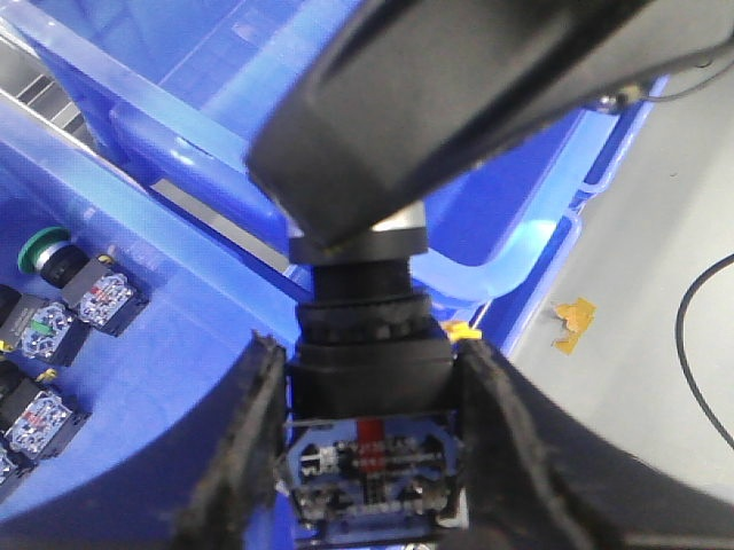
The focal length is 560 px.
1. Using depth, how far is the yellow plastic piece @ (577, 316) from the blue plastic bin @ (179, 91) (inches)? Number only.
46.0
